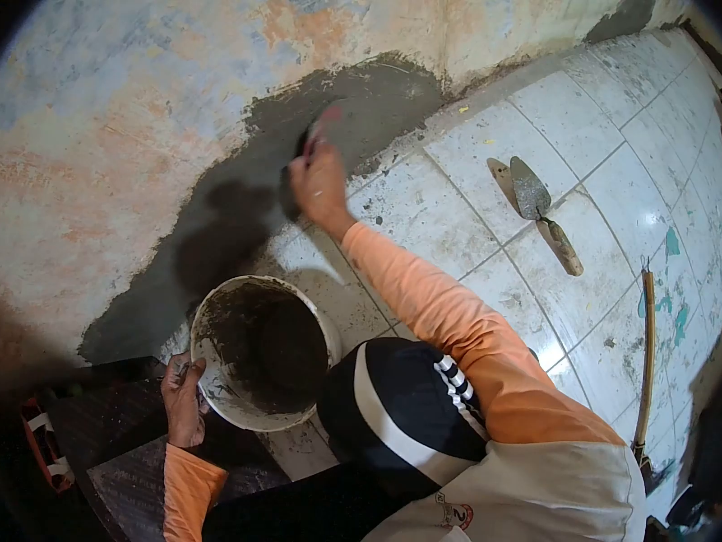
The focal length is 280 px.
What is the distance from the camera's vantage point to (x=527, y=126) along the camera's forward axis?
55.4 cm

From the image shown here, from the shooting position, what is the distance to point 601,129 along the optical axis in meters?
0.495

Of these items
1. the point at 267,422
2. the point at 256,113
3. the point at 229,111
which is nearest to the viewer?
the point at 229,111

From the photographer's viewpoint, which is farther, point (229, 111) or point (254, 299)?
point (254, 299)

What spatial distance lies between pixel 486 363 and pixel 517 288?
13.48 inches

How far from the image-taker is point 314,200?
1.193 feet

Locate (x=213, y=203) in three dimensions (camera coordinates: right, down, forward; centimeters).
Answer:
(-26.3, -12.1, 43.8)

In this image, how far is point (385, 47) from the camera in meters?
0.336

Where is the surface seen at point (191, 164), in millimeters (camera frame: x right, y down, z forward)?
(-245, -154, 325)

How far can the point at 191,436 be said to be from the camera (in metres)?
0.310

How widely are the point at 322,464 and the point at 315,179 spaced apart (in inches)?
26.29

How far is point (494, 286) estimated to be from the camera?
0.552 meters

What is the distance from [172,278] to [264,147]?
1.306 feet

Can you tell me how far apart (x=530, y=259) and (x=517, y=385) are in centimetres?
40.9

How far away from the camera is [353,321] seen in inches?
23.91

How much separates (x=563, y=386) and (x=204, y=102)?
0.854 meters

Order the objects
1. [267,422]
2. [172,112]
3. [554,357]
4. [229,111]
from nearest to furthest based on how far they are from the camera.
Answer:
[172,112]
[229,111]
[267,422]
[554,357]

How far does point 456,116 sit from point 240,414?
2.621ft

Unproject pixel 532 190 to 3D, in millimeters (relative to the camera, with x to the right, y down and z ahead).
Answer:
(380, -182, 515)

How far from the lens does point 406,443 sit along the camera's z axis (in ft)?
0.679

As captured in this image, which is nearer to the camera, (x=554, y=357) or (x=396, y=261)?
(x=396, y=261)

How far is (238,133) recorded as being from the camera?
34.2cm
